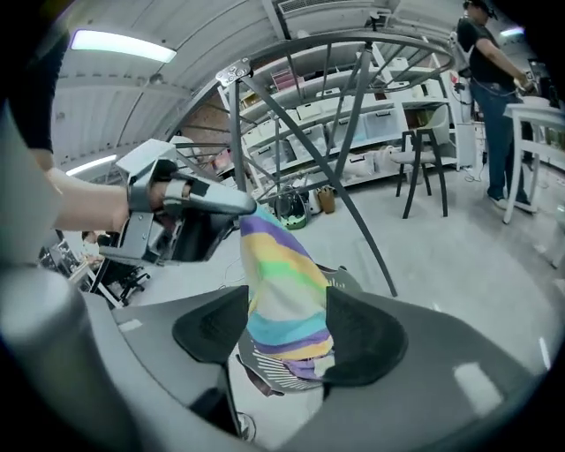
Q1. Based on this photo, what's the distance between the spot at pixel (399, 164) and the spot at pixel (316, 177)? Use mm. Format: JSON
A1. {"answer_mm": 948}

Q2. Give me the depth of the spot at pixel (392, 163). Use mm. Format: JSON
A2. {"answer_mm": 1145}

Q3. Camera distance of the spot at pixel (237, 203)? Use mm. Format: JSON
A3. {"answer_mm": 142}

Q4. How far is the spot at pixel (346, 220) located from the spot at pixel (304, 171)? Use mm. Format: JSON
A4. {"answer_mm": 743}

